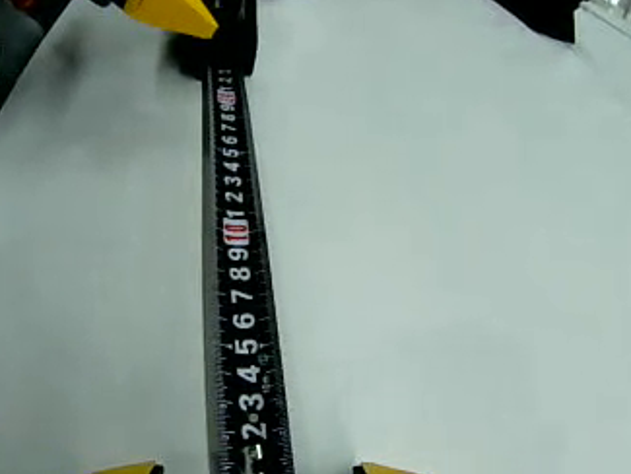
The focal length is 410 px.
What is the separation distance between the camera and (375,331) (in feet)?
0.52

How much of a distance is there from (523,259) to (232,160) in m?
0.15

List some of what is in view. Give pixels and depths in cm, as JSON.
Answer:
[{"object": "blade", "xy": [237, 274], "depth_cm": 15.1}]

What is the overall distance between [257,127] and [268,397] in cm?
14.5

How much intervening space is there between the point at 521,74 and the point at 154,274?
308 millimetres

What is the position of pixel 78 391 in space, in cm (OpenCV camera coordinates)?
(-8.8, 5.8, 12.9)

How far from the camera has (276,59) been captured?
0.26 meters

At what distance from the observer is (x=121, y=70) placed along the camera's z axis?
24.4 centimetres

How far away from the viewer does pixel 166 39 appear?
10.64 inches

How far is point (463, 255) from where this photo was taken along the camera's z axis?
7.17 inches

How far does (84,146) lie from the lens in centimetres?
20.1

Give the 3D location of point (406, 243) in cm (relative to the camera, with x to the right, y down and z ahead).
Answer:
(4.1, 0.3, 18.2)

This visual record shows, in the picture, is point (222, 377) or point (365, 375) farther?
point (365, 375)

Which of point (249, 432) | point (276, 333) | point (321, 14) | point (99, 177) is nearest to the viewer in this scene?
point (249, 432)

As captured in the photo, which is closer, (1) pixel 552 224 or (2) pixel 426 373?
(2) pixel 426 373

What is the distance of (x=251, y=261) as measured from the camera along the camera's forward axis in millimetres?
156

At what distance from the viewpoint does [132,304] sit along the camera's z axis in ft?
0.50

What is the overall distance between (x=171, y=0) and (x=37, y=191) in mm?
120
